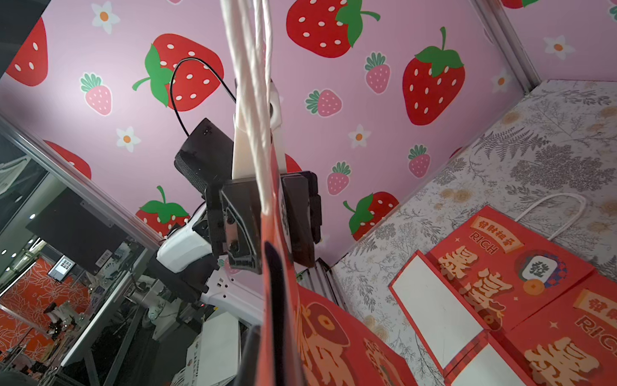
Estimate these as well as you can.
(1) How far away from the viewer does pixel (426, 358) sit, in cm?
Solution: I'd say 55.6 centimeters.
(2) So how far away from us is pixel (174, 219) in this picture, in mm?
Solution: Around 789 millimeters.
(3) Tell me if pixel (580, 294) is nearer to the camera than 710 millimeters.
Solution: Yes.
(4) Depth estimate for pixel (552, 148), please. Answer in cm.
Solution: Roughly 66.1 centimeters from the viewpoint.
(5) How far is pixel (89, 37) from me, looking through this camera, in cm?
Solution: Somewhere near 58.4 centimeters.
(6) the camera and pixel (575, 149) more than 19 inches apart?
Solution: Yes.
